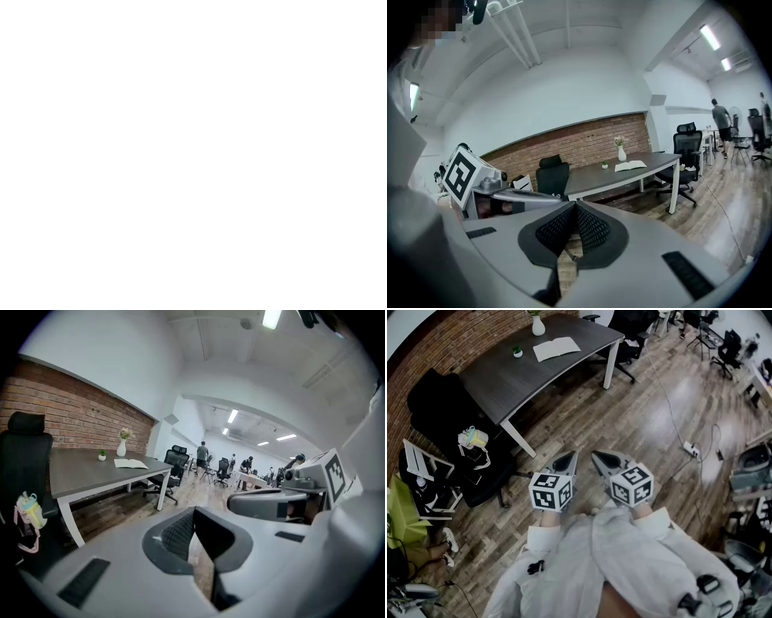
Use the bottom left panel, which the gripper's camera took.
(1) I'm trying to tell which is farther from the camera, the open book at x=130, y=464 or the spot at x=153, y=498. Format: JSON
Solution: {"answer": "spot at x=153, y=498"}
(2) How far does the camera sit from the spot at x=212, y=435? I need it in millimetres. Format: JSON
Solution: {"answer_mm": 5251}
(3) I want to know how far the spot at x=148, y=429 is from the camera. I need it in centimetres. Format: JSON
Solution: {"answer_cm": 155.5}
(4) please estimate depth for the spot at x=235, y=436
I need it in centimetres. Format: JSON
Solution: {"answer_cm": 496.4}
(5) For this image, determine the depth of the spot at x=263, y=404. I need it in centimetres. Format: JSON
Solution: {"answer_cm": 119.7}
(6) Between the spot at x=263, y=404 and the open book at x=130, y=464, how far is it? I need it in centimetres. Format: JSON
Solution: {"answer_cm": 218.9}
